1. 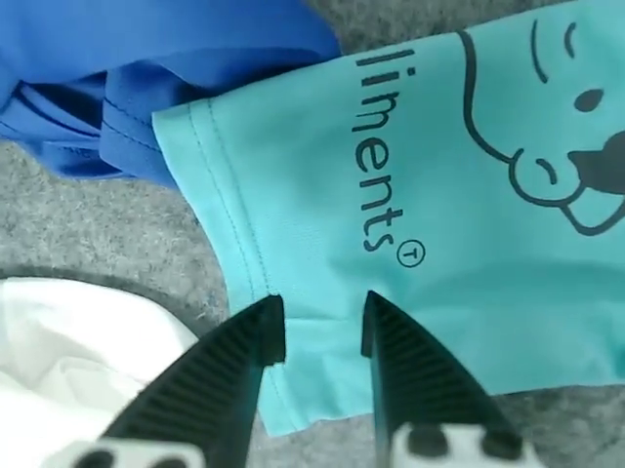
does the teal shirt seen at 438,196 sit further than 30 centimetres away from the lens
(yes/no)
no
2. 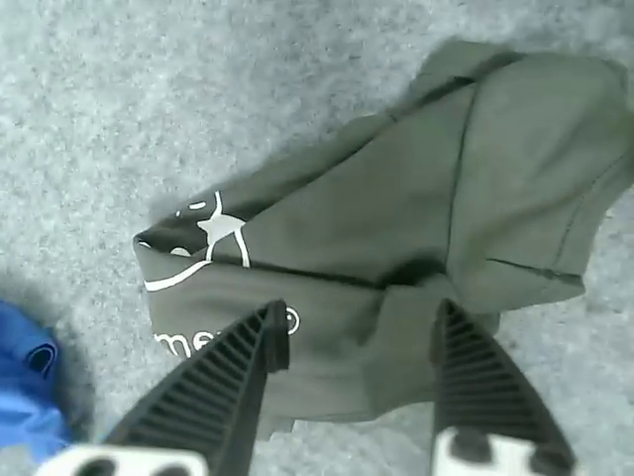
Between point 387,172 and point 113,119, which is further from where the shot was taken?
point 113,119
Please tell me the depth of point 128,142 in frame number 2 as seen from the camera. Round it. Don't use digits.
twenty-five centimetres
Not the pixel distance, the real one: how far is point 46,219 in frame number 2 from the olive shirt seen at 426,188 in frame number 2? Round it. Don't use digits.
twenty-two centimetres
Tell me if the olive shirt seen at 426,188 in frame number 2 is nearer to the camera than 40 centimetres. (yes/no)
yes
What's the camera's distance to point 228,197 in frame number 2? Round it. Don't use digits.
twenty-five centimetres
